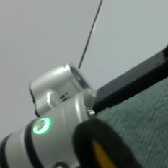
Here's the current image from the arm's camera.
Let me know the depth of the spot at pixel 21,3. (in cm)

62.8

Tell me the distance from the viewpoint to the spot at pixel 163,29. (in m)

0.655

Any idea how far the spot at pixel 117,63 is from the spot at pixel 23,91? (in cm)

13.9

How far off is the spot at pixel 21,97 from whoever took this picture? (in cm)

62.0

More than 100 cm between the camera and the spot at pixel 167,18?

nope

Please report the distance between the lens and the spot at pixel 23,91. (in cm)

62.1

